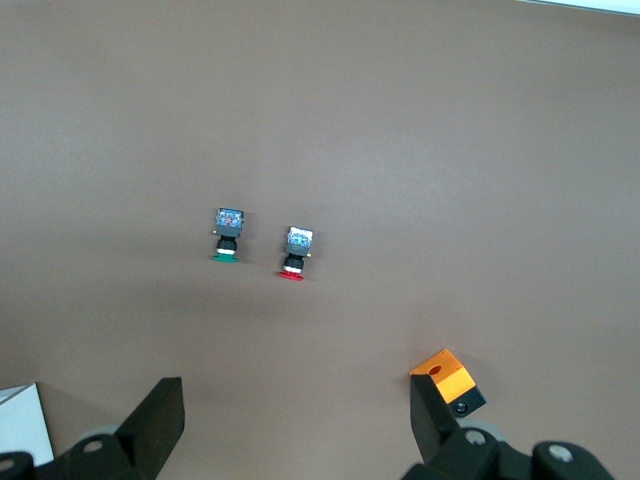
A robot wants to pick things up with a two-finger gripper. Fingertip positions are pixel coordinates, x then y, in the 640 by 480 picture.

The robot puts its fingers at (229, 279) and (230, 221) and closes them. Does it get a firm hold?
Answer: No

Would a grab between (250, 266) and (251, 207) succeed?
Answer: No

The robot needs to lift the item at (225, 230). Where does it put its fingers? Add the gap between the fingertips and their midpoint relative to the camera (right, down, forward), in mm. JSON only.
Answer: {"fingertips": [[211, 232], [248, 237]], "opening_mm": 56, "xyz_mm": [-139, -10, 586]}

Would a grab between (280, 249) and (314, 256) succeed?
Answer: Yes

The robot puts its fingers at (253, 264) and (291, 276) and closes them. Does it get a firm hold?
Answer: No

